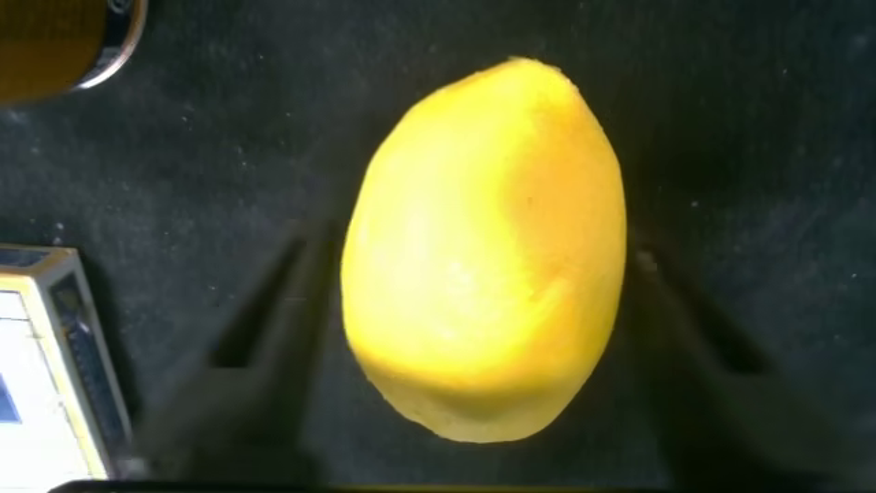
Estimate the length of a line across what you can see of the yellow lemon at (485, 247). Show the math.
Physical size ≈ 8.1 cm
Opposite edges: (448, 437), (524, 58)
Size in the image = √((524 - 448)² + (437 - 58)²) = 387 px
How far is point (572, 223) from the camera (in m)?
0.080
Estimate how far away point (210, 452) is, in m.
0.066
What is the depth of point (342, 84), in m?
0.113
